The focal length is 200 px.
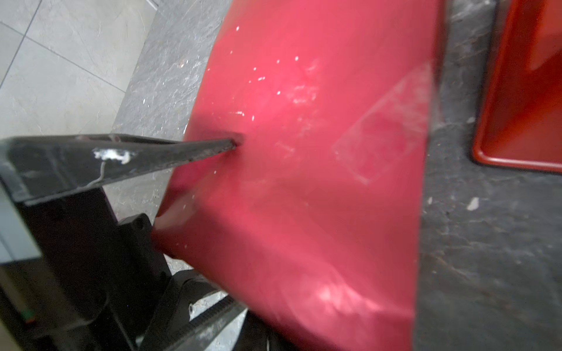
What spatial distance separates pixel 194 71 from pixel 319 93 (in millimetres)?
309

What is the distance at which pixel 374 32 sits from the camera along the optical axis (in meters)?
0.070

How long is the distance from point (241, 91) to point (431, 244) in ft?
0.432

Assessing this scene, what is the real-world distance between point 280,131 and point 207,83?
0.078 m

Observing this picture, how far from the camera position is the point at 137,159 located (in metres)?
0.065

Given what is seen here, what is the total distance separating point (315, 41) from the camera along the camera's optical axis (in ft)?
0.277

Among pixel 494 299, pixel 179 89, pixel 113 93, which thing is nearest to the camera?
pixel 494 299

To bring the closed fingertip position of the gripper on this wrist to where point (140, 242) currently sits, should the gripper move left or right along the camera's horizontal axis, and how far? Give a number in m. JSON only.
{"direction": "left", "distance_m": 0.078}

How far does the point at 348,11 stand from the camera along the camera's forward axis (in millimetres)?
78

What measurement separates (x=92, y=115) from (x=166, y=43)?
297mm

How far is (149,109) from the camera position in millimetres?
384

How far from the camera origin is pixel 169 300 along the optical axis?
0.115 meters

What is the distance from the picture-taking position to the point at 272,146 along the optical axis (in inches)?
3.35

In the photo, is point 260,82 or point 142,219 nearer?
point 260,82

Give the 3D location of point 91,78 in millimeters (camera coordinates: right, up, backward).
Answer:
(-465, 240, -514)

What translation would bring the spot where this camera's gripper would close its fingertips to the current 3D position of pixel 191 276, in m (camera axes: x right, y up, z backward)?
(-0.052, -0.014, -0.041)

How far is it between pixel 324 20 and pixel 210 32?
12.19 inches

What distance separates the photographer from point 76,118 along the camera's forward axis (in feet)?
1.651

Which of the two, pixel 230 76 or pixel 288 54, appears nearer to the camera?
pixel 288 54

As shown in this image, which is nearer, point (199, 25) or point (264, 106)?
point (264, 106)

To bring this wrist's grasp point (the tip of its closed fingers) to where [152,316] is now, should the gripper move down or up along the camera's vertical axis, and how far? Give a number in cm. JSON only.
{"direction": "down", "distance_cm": 2.3}

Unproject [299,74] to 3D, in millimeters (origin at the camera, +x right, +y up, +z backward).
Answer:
(13, 42, -86)

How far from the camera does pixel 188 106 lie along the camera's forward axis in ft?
0.988

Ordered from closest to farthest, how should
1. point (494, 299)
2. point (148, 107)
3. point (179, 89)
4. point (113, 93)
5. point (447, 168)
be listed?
1. point (494, 299)
2. point (447, 168)
3. point (179, 89)
4. point (148, 107)
5. point (113, 93)

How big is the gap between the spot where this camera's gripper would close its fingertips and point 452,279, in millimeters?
95

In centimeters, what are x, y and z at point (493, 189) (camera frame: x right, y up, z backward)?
(11.5, -0.6, -10.1)

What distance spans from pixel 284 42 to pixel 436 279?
139 millimetres
